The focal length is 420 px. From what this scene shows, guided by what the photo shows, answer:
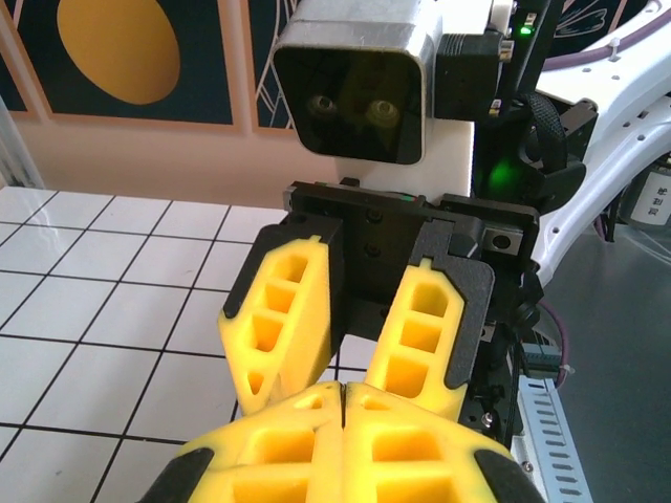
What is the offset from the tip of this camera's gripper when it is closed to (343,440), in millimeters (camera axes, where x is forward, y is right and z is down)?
(-27, 0, -4)

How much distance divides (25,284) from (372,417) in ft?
2.04

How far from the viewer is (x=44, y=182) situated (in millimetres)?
778

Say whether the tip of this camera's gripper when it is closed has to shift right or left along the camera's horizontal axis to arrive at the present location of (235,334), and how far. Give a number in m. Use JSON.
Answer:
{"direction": "left", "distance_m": 0.030}

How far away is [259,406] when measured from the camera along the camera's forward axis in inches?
4.31

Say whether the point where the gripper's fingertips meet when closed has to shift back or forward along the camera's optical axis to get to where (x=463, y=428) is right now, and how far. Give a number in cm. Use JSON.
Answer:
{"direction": "back", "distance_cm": 2.3}

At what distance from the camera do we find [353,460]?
0.06 meters

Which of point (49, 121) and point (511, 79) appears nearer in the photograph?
point (511, 79)

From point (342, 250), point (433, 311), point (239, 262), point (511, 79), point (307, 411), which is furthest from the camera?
point (239, 262)

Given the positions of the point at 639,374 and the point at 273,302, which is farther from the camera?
the point at 639,374

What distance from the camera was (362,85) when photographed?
0.11 metres

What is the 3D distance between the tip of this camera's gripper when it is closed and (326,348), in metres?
0.06

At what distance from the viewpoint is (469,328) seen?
0.373 ft

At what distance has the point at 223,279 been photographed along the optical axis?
562 millimetres

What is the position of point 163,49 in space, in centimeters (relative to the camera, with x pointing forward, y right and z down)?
(60.9, -25.2, -30.2)

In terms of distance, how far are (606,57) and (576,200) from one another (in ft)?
0.41

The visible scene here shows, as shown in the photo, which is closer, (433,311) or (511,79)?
(433,311)

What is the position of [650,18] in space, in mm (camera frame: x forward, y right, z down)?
(296, 228, -169)

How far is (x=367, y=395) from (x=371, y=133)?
0.241 feet

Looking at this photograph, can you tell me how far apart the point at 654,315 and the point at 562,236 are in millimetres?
289

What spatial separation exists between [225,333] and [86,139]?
0.74 metres

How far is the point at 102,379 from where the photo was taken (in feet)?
1.45

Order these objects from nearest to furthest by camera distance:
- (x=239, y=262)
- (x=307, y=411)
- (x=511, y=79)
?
(x=307, y=411) → (x=511, y=79) → (x=239, y=262)

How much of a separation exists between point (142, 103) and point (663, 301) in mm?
823

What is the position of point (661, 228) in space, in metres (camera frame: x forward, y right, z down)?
(0.670, 0.535, -0.041)

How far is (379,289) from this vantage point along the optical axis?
0.17 metres

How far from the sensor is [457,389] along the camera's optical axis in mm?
105
